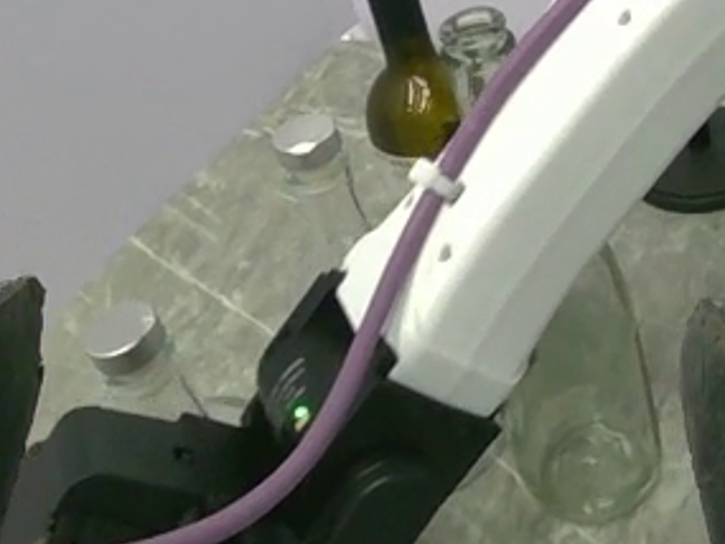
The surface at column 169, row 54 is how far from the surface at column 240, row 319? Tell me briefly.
I'd say 270 millimeters.
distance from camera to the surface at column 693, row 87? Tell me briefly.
I'd say 337 millimeters.
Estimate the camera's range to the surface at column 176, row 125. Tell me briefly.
Maybe 991 millimeters.
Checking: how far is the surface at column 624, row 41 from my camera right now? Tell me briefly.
Depth: 328 millimeters.
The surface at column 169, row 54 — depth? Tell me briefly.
The depth is 968 millimeters.
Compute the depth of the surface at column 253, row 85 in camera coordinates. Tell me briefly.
I'd say 1060 millimeters.
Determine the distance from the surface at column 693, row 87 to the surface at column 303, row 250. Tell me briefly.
That's roughly 569 millimeters.
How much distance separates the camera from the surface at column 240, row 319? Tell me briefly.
Roughly 846 millimeters.
